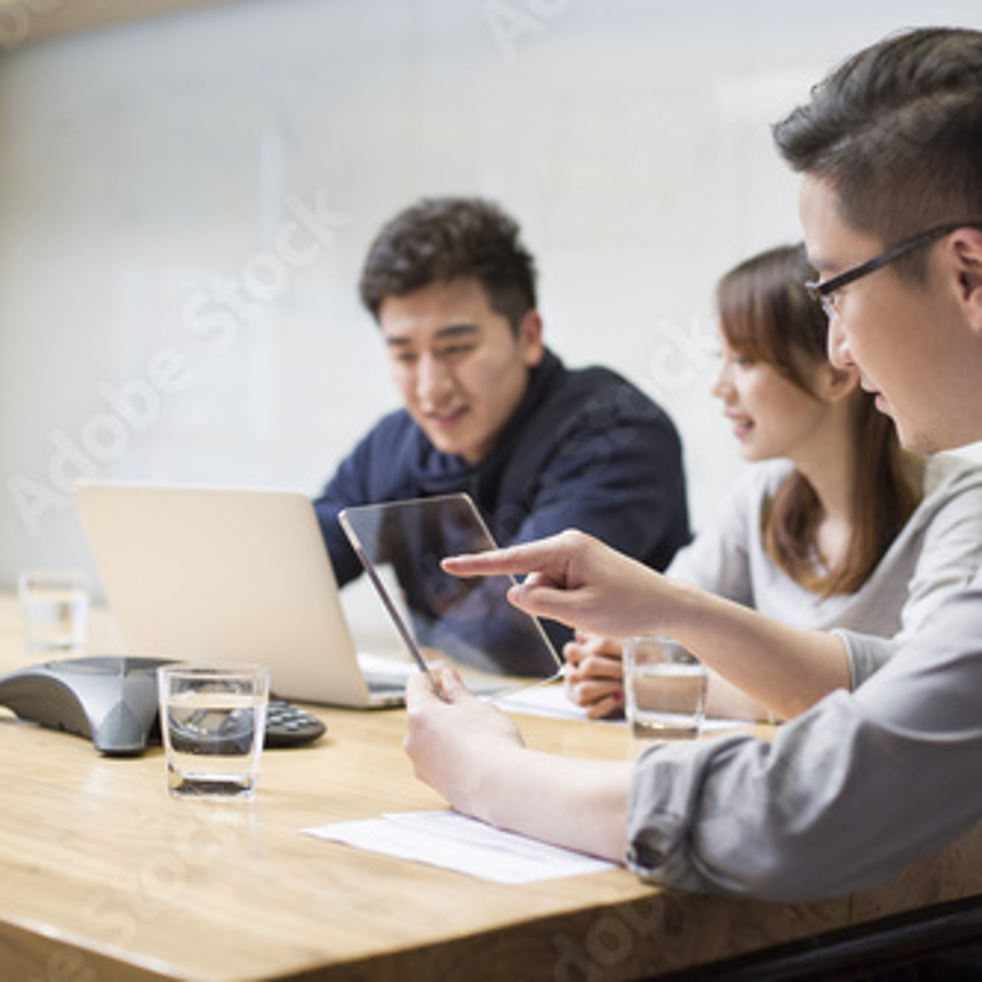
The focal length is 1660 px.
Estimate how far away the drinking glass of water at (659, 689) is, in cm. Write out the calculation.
Endpoints: (658, 636), (658, 741)
True size ~ 11.1 cm
Size in the image = 741 - 636 = 105 px
Distance from the camera = focal length * true size / size in the image = 1660 * 11.1 / 105 = 175.5 cm
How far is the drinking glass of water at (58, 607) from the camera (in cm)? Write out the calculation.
Endpoints: (53, 573), (53, 653)
True size ~ 12.2 cm
Size in the image = 653 - 573 = 80 px
Distance from the camera = focal length * true size / size in the image = 1660 * 12.2 / 80 = 253.2 cm
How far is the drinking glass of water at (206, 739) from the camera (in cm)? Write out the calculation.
Endpoints: (214, 667), (214, 794)
True size ~ 11.5 cm
Size in the image = 794 - 667 = 127 px
Distance from the camera = focal length * true size / size in the image = 1660 * 11.5 / 127 = 150.3 cm
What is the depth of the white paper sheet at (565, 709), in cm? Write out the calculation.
Endpoints: (492, 696), (753, 722)
True size ~ 32.9 cm
Size in the image = sqrt((753 - 492)**2 + (722 - 696)**2) = 262 px
Distance from the camera = focal length * true size / size in the image = 1660 * 32.9 / 262 = 208.5 cm
